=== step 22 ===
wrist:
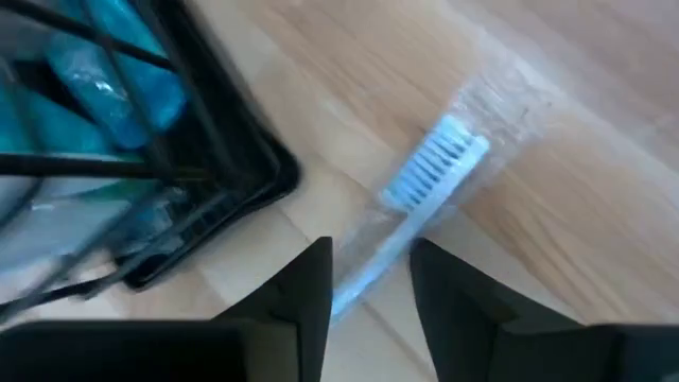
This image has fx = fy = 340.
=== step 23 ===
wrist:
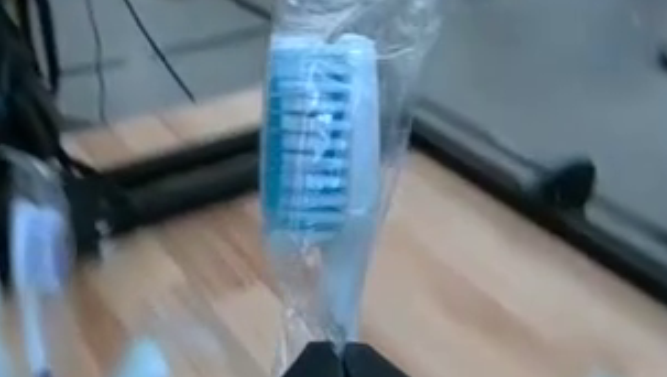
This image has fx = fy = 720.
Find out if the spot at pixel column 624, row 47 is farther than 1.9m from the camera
Yep
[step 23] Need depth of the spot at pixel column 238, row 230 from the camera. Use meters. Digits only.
0.559
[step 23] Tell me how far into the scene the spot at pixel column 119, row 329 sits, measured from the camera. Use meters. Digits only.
0.454
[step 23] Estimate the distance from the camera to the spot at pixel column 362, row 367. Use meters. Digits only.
0.095
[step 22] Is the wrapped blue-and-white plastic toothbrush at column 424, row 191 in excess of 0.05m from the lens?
Yep
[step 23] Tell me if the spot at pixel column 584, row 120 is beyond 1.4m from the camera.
Yep
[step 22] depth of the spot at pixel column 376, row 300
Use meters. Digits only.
0.115
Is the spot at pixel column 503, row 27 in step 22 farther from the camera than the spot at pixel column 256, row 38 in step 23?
Nope
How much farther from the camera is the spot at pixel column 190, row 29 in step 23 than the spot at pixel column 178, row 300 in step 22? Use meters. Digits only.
3.205
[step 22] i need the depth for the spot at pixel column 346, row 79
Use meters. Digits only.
0.115
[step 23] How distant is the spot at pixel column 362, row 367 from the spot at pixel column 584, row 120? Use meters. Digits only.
2.913
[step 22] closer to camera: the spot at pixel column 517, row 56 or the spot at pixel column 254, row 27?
spot at pixel column 517, row 56
